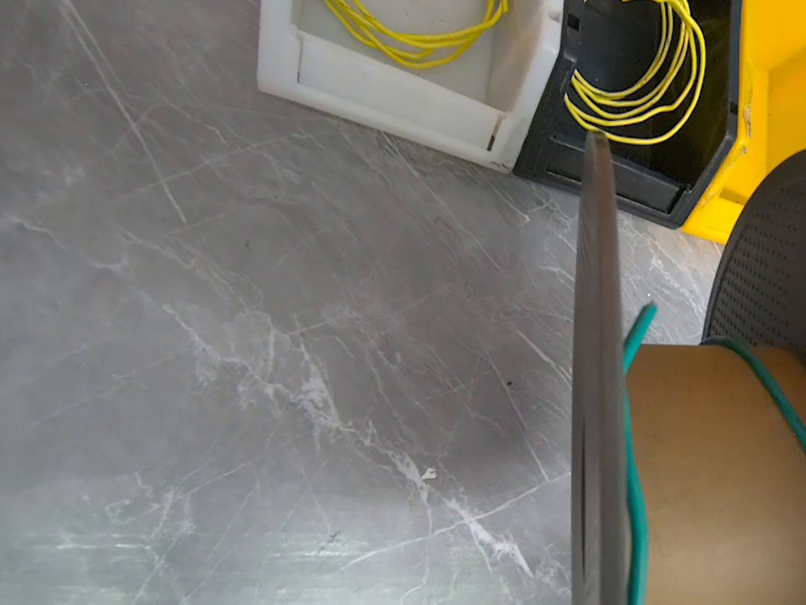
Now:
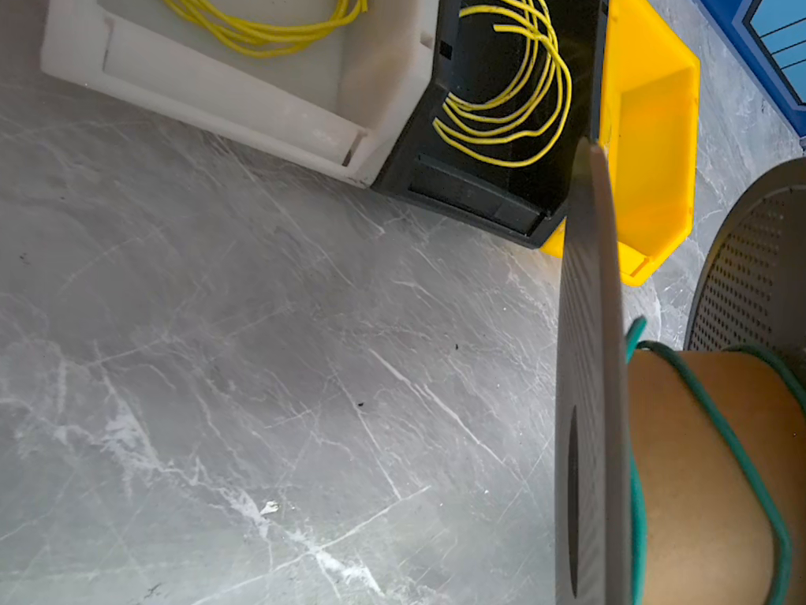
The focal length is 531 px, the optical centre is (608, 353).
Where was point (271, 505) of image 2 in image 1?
[431, 471]
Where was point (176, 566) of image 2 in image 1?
[352, 518]
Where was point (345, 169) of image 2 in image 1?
[488, 153]
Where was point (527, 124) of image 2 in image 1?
[662, 100]
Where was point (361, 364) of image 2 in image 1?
[510, 344]
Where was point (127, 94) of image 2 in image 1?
[315, 100]
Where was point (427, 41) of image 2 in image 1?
[556, 16]
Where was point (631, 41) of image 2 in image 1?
[771, 3]
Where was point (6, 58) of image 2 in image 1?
[240, 89]
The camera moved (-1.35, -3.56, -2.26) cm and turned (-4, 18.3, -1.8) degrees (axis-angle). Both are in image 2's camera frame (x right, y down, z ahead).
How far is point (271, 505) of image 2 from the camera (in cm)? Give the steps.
In image 1: (431, 471)
Lens distortion: small, but non-square pixels can throw off triangulation
Depth by eye ≈ 27.1 cm
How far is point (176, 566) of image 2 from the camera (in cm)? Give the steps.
In image 1: (352, 518)
Lens distortion: small, but non-square pixels can throw off triangulation
Depth by eye ≈ 24.1 cm
